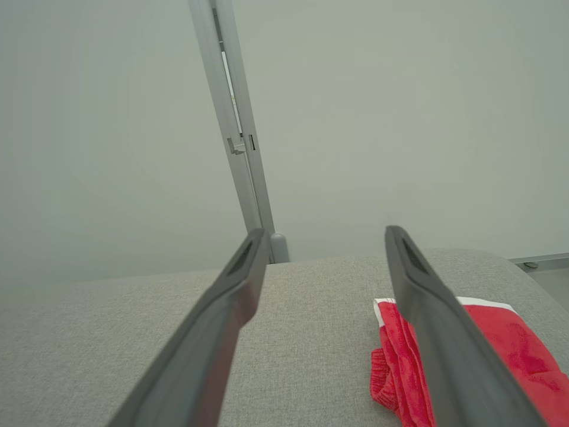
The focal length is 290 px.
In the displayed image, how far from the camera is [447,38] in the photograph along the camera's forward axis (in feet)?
1.668

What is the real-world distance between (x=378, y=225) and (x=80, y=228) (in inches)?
28.69

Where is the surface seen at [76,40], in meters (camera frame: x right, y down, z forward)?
(-0.381, -0.317, 0.557)

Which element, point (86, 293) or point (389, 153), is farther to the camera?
point (389, 153)

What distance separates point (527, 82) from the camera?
1.720 feet

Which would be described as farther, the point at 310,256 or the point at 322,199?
the point at 310,256

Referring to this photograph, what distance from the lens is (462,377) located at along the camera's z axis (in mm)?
57

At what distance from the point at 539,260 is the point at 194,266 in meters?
0.945

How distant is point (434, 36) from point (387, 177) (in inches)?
11.32

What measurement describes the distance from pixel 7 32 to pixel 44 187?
1.034 feet

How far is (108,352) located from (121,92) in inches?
19.08

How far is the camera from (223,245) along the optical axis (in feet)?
2.466

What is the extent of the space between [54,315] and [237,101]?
457 mm

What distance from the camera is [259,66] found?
56.3 centimetres

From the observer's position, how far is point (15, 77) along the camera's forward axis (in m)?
0.596

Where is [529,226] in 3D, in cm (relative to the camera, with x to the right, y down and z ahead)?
(62.9, 3.5, 67.9)

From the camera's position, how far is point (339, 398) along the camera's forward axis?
249 mm

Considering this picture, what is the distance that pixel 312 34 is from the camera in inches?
20.86

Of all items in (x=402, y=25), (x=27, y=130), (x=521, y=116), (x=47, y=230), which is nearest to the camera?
(x=402, y=25)

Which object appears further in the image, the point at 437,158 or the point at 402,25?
the point at 437,158

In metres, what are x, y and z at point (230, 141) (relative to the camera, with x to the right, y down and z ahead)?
(-0.112, -0.151, 0.629)

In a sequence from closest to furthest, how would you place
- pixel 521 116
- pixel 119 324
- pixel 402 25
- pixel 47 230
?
pixel 119 324 → pixel 402 25 → pixel 521 116 → pixel 47 230

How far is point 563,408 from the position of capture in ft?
0.602
